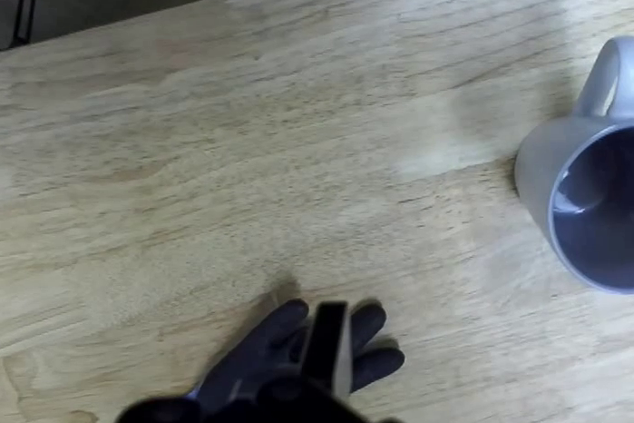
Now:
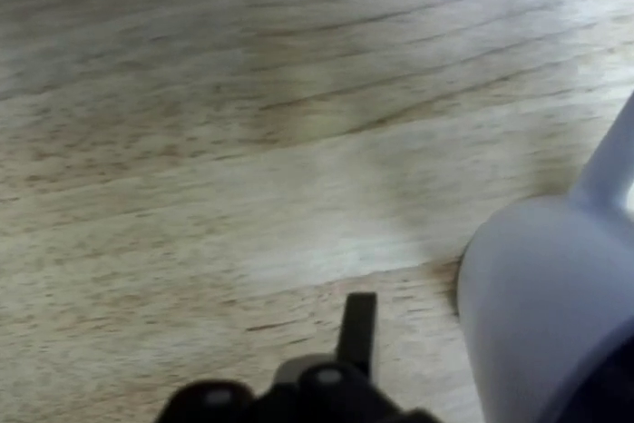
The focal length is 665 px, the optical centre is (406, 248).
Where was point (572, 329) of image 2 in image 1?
[574, 146]
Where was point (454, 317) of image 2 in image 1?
[514, 190]
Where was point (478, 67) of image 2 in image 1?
[522, 48]
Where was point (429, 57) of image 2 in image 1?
[495, 44]
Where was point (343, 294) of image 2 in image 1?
[451, 179]
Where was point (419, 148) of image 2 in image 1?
[491, 94]
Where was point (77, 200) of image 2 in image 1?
[307, 132]
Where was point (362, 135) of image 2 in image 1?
[460, 89]
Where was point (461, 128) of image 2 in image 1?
[514, 82]
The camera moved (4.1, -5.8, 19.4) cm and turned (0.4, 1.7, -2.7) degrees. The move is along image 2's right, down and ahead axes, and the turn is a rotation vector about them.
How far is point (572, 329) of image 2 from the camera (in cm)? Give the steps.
Same point in image 1: (574, 146)
Lens distortion: small
Corrected for the turn = (574, 146) rotated by (-0.4, -1.7, 2.7) degrees = (557, 159)
Disparity in y = 159 - 329 = -170 px
Pixels from centre = 159 - 248 = -89 px
Depth = (focal length · move down - pixels from centre · move ahead) / disparity = (665 · (-5.8) - (-89) · 19.4) / (-170) = (-3857 - (-1726.6)) / (-170) = -2130.4 / (-170) = 12.5 cm
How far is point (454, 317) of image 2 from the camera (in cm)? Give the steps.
Same point in image 1: (514, 190)
Lens distortion: small
Corrected for the turn = (514, 190) rotated by (-0.4, -1.7, 2.7) degrees = (496, 200)
Disparity in y = 200 - 317 = -117 px
Pixels from centre = 200 - 248 = -48 px
Depth = (focal length · move down - pixels from centre · move ahead) / disparity = (665 · (-5.8) - (-48) · 19.4) / (-117) = (-3857 - (-931.2)) / (-117) = -2925.8 / (-117) = 25.0 cm
